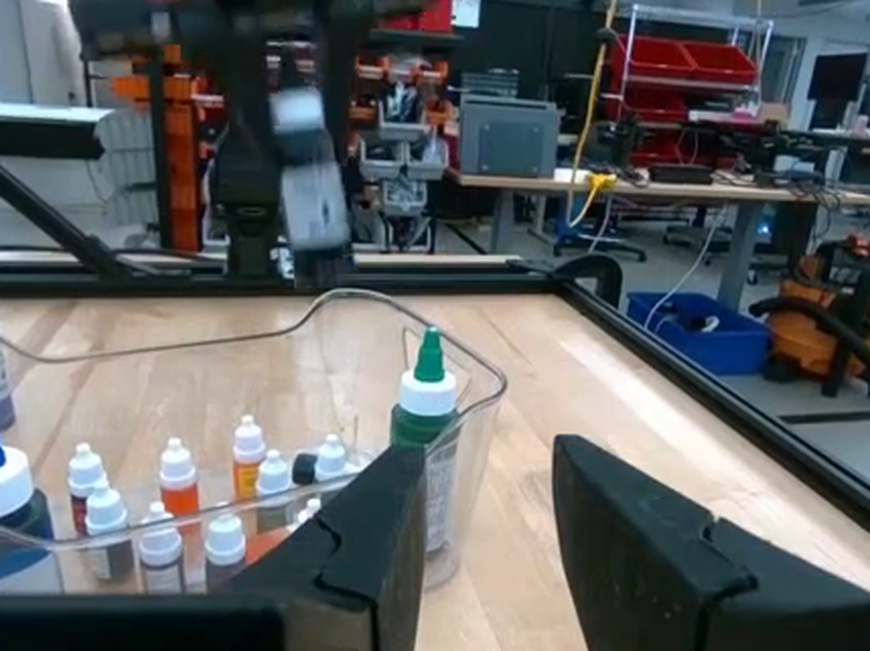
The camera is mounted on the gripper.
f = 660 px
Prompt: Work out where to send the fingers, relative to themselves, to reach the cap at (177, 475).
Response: 14.0 cm left, 12.5 cm down, 19.7 cm forward

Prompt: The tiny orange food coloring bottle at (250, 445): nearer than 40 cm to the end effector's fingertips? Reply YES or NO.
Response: YES

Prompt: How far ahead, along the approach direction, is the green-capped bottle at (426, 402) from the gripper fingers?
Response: around 18.9 cm

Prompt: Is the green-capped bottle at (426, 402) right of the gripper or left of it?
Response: left

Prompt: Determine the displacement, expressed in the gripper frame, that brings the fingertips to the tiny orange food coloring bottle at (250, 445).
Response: 11.0 cm left, 12.5 cm down, 23.0 cm forward

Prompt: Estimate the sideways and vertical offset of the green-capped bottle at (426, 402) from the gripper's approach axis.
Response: 1.2 cm left, 7.9 cm down

